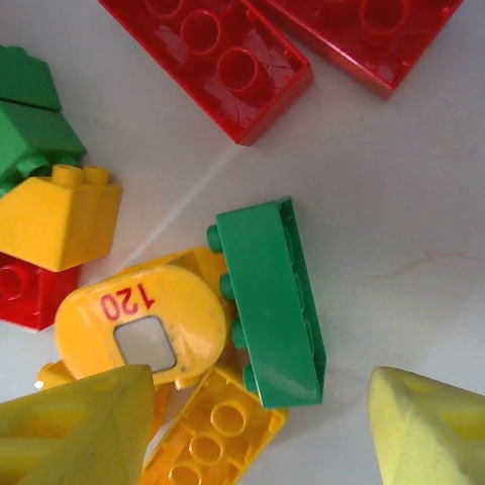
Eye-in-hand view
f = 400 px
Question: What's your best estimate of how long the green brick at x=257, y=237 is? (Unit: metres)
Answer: ~0.062 metres

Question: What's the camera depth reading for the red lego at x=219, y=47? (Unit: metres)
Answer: ~0.118 metres

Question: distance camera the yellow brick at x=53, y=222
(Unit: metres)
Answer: ~0.130 metres

